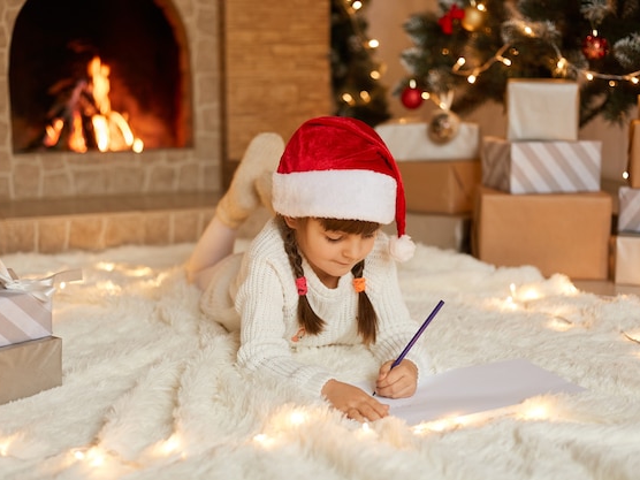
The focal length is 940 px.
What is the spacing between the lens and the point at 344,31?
3466 mm

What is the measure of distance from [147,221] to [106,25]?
0.81 m

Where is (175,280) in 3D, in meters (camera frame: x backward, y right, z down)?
(-2.18, -0.33, 0.09)

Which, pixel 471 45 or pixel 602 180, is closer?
pixel 471 45

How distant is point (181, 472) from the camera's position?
114 cm

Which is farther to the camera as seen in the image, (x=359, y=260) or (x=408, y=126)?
(x=408, y=126)

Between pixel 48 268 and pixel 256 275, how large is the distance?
1.03 meters

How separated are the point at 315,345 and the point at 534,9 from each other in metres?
1.32

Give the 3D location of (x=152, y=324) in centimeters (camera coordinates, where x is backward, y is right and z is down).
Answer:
(-187, -33, 17)

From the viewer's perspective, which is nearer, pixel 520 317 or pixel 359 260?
pixel 359 260

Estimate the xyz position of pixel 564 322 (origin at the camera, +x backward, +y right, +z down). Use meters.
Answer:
(-1.89, 0.49, 0.17)

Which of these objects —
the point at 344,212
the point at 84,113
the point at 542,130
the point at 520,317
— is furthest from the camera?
the point at 84,113

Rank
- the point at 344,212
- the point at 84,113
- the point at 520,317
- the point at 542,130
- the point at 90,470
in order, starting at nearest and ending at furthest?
the point at 90,470, the point at 344,212, the point at 520,317, the point at 542,130, the point at 84,113

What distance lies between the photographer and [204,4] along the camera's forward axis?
3153 millimetres

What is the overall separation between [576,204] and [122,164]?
1.53m

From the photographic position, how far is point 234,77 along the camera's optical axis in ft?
10.4

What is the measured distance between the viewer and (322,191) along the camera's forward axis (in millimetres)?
1412

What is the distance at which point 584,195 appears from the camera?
2360 millimetres

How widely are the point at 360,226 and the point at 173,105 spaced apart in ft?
6.41

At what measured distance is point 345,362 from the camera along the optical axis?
5.30 feet

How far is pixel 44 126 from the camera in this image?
3067mm

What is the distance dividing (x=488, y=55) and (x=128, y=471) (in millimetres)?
1926

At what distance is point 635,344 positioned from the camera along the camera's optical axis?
5.70 ft
